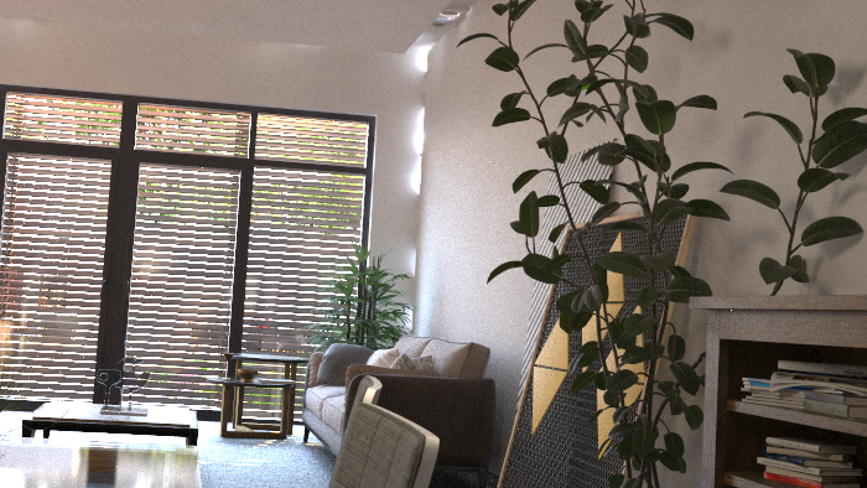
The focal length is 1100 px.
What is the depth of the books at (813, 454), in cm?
336.5
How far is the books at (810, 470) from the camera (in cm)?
336.1
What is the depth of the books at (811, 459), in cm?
337.1
